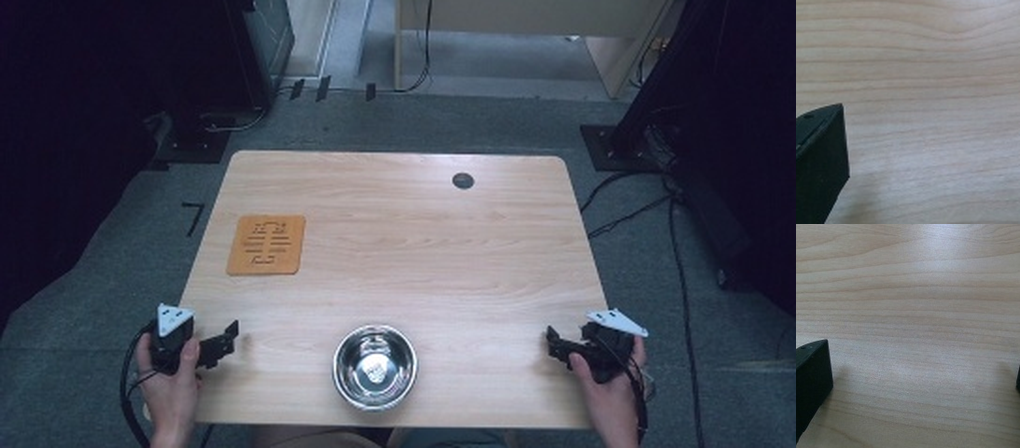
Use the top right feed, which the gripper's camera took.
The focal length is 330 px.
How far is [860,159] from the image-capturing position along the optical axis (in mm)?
122

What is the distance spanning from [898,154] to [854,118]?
0.076 feet

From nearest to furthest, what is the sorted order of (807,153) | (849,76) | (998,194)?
1. (807,153)
2. (998,194)
3. (849,76)

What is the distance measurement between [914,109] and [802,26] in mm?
69

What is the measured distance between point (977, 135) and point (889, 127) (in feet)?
0.11

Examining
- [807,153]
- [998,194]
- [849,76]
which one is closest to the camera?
[807,153]

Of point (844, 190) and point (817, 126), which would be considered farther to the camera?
point (844, 190)

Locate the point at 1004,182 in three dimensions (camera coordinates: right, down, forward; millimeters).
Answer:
(34, 25, 112)

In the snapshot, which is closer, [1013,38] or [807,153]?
[807,153]

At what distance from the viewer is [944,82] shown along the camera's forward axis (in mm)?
135

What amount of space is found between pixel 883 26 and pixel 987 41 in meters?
0.05

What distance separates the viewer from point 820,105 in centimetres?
13.4

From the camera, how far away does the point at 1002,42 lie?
0.14 meters

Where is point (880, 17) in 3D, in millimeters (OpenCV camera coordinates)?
(-13, -45, 156)

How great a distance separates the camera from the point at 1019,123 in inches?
4.85

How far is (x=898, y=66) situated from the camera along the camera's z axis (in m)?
0.14

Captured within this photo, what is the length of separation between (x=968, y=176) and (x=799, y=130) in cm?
6.1

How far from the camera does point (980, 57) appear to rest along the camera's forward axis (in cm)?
14.0

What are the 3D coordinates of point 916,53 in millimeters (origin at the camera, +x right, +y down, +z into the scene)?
(4, -26, 144)

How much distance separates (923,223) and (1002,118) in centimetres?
5.0

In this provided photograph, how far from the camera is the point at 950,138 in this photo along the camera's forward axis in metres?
0.12

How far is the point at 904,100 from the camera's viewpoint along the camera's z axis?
132 mm

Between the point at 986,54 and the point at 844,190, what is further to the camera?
the point at 986,54
